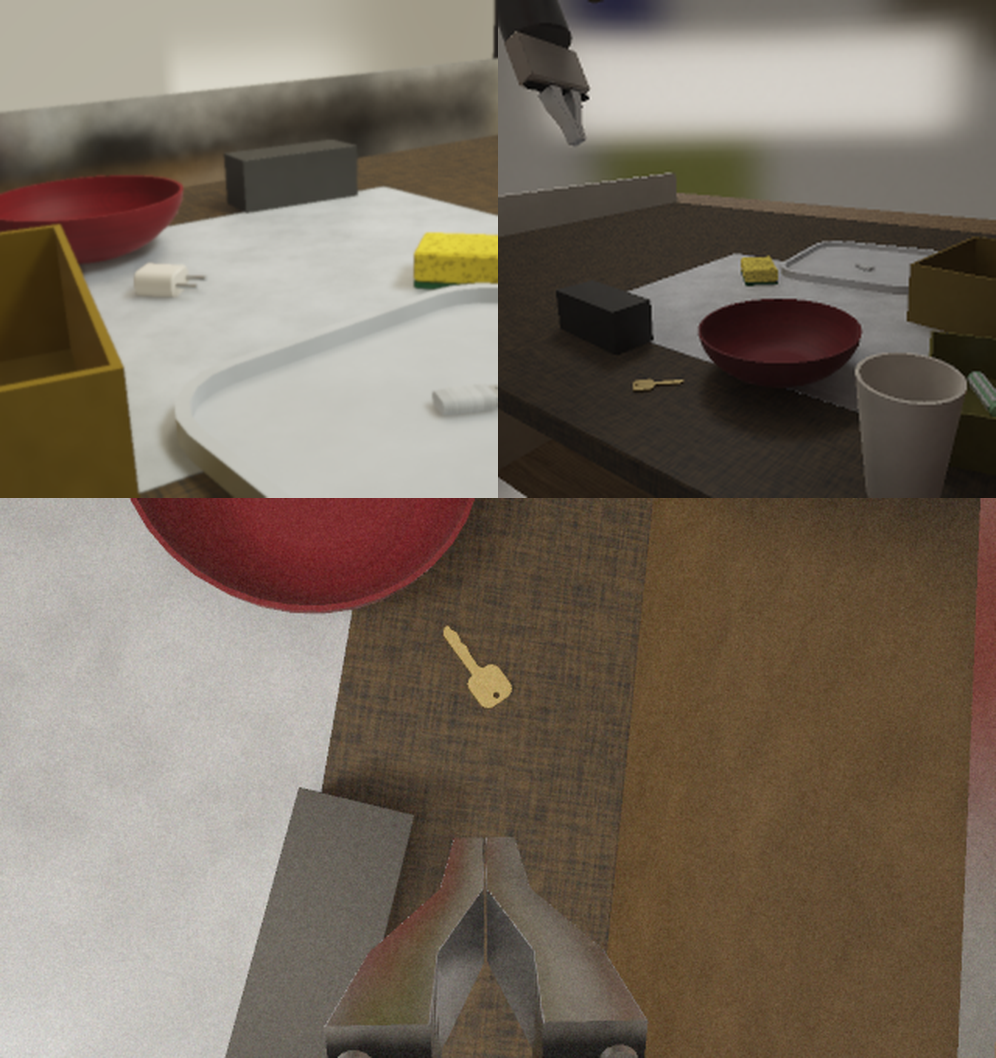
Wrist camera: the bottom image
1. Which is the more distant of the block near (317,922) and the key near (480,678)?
The key.
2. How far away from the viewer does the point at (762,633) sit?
About 59.5 centimeters.
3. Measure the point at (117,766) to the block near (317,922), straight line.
About 15.1 centimeters.
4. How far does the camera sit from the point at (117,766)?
About 39.4 centimeters.
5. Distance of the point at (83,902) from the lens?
About 38.4 centimeters.
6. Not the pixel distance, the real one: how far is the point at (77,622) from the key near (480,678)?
About 22.5 centimeters.
